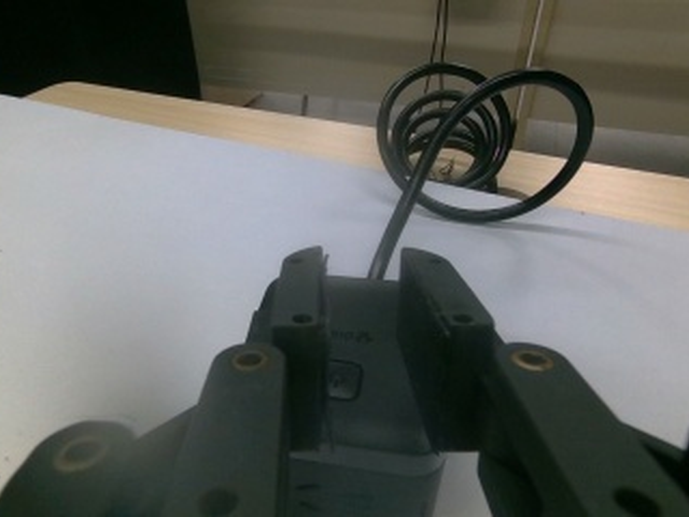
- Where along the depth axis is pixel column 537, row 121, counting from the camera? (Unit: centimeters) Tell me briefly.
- From where the picture was taken, pixel column 537, row 121 is about 127 cm away.
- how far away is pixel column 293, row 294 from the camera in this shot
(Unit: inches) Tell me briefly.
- Pixel column 293, row 294 lies at roughly 4 in from the camera.
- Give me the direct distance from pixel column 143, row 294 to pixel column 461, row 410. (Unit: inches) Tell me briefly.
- The distance separating pixel column 143, row 294 and pixel column 461, row 410 is roughly 8 in.
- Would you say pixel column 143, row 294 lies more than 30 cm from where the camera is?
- no
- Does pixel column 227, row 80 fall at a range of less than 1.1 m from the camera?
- no
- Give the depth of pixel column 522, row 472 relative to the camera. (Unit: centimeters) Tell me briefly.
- Along the camera's viewing axis, pixel column 522, row 472 is 7 cm out.
